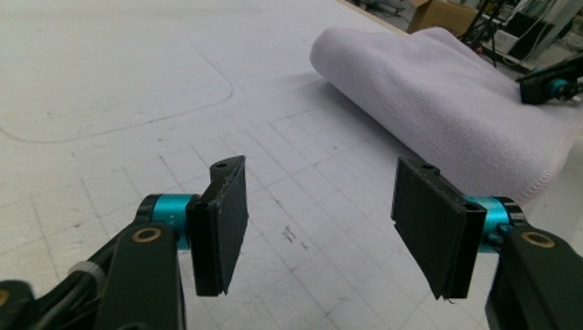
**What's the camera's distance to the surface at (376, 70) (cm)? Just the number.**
21.8

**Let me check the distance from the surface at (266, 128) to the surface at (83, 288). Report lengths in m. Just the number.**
0.159

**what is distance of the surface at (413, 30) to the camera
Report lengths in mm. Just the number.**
2548

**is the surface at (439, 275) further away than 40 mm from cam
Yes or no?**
Yes.

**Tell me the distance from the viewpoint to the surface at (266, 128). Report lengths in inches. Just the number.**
8.3

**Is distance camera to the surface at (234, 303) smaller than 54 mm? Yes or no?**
No.

